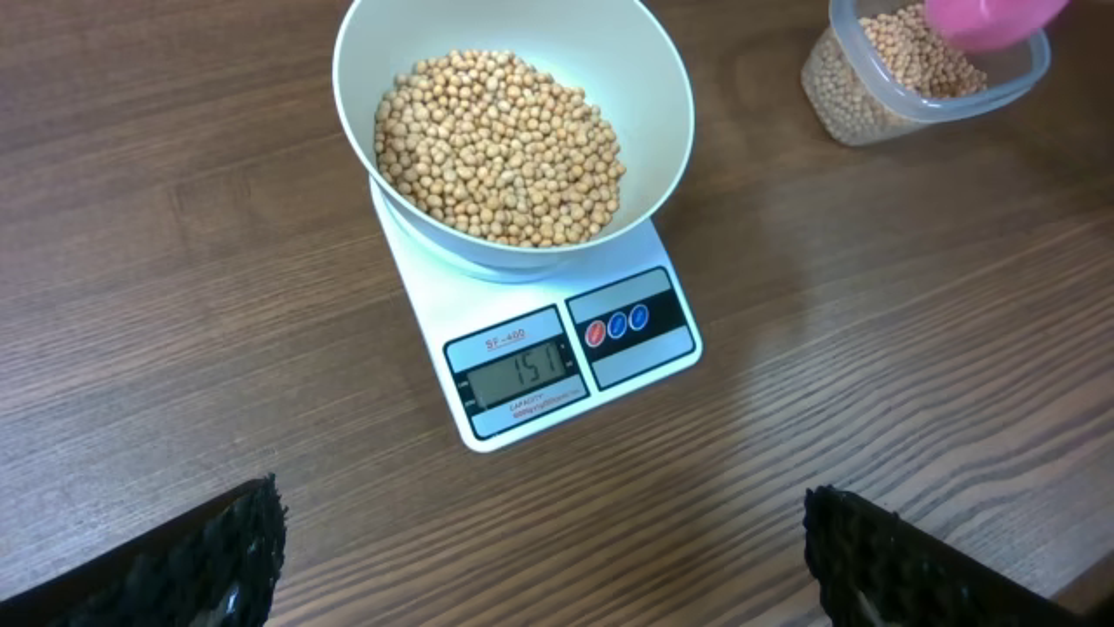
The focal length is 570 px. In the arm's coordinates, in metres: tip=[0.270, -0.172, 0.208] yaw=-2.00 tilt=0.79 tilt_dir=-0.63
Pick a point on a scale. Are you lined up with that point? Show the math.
Scale: pixel (550, 338)
Spot straight below the gripper: (476, 501)
Gap right in the picture: about 0.036 m
Gap up in the picture: about 0.087 m
Picture right, in the arm's axes = (cos(yaw), sin(yaw)) = (cos(-2.00), sin(-2.00)) = (-0.416, -0.909)
Picture up, in the arm's axes = (-sin(yaw), cos(yaw)) = (0.909, -0.416)
Move = gap right * picture right + gap up * picture up = 0.036 * (-0.416, -0.909) + 0.087 * (0.909, -0.416) = (0.064, -0.069) m
New position = tip + move = (0.270, -0.172) + (0.064, -0.069) = (0.334, -0.241) m
Length of the move = sqrt(0.064^2 + (-0.069)^2) = 0.094 m
Lined up (within 0.02 m)? 0.094 >= 0.02, so no
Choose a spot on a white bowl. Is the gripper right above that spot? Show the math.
White bowl: pixel (597, 42)
Spot straight below the gripper: (476, 501)
Gap right in the picture: about 0.051 m
Gap up in the picture: about 0.242 m
Picture right, in the arm's axes = (cos(yaw), sin(yaw)) = (cos(-2.00), sin(-2.00)) = (-0.416, -0.909)
Picture up, in the arm's axes = (-sin(yaw), cos(yaw)) = (0.909, -0.416)
Move = gap right * picture right + gap up * picture up = 0.051 * (-0.416, -0.909) + 0.242 * (0.909, -0.416) = (0.199, -0.147) m
New position = tip + move = (0.270, -0.172) + (0.199, -0.147) = (0.469, -0.319) m
Length of the move = sqrt(0.199^2 + (-0.147)^2) = 0.247 m
Lined up (within 0.02 m)? 0.247 >= 0.02, so no
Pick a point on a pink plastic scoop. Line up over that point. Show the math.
Pink plastic scoop: pixel (977, 35)
Spot straight below the gripper: (476, 501)
Gap right in the picture: about 0.307 m
Gap up in the picture: about 0.291 m
Picture right, in the arm's axes = (cos(yaw), sin(yaw)) = (cos(-2.00), sin(-2.00)) = (-0.416, -0.909)
Picture up, in the arm's axes = (-sin(yaw), cos(yaw)) = (0.909, -0.416)
Move = gap right * picture right + gap up * picture up = 0.307 * (-0.416, -0.909) + 0.291 * (0.909, -0.416) = (0.137, -0.400) m
New position = tip + move = (0.270, -0.172) + (0.137, -0.400) = (0.407, -0.572) m
Length of the move = sqrt(0.137^2 + (-0.400)^2) = 0.423 m
Lined up already (within 0.02 m)? 0.423 >= 0.02, so no
